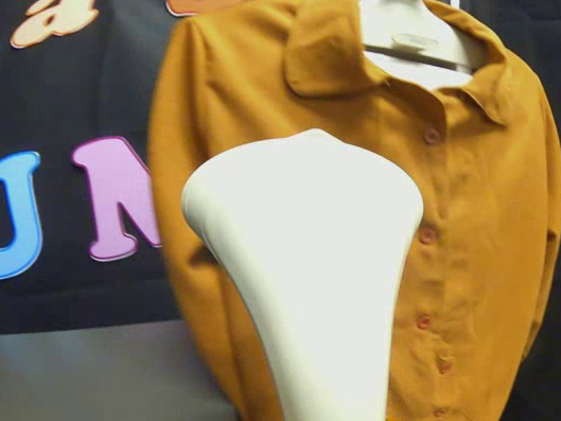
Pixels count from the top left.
The direct distance between the grey desk seen at column 68, row 410 and the point at column 455, row 224 works out to 17.1 inches.
The grey desk seen at column 68, row 410 lies at roughly 9.6 inches from the camera.
The distance between the lens and the point at column 151, row 298 is 30.0 inches.
The point at column 209, row 360 and the point at column 275, row 20 are 13.0 inches apart.
Of the point at column 455, row 224 and the point at column 343, row 57, the one sitting further away is the point at column 455, row 224.
Seen from the camera, the point at column 209, row 360 lies at a depth of 10.2 inches.
Relative to the camera, the point at column 192, row 419 sits at a depth of 9.7 inches.
The distance from the camera to the point at column 275, row 20 is 10.1 inches.
